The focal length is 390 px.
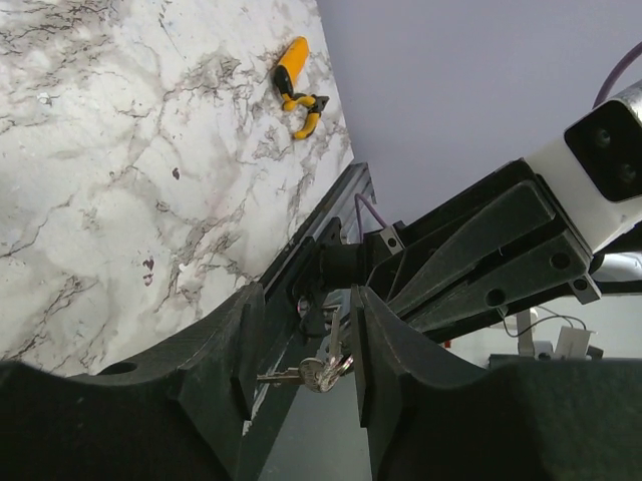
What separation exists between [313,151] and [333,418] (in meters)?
0.387

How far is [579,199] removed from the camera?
18.6 cm

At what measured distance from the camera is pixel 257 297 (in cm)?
14.5

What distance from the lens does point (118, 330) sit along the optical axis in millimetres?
262

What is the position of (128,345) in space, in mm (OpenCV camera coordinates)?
(-134, 68, 268)

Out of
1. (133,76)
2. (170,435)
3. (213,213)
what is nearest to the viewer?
(170,435)

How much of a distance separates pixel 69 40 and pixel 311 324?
37.9 centimetres

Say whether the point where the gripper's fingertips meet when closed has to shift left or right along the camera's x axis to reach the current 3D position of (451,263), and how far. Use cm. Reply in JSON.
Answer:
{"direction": "right", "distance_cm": 6.8}

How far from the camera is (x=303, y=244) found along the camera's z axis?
1.710ft

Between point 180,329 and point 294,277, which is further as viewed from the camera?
point 294,277

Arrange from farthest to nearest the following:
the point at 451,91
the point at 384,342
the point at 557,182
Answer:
the point at 451,91 > the point at 557,182 > the point at 384,342

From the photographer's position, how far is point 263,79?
45.8 cm

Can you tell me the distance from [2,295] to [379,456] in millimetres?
211

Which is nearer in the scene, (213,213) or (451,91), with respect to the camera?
(213,213)

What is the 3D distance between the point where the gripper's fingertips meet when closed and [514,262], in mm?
102

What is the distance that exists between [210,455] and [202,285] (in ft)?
0.869

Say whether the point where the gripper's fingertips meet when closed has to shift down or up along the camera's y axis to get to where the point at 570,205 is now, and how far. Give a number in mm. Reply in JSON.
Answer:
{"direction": "up", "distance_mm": 38}

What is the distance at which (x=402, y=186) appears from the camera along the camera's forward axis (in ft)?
2.553

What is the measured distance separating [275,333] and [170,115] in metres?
0.248

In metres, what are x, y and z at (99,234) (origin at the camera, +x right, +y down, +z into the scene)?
(-0.146, -0.007, 0.254)

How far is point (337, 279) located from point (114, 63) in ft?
1.143

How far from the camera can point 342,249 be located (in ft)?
1.749

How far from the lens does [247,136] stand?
1.379 feet

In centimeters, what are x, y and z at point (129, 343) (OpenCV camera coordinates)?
(-13.4, 6.7, 26.9)

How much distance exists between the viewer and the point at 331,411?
0.562 metres

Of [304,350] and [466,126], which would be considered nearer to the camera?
[304,350]

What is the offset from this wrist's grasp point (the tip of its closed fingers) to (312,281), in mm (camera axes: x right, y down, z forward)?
(-9, 28, 371)
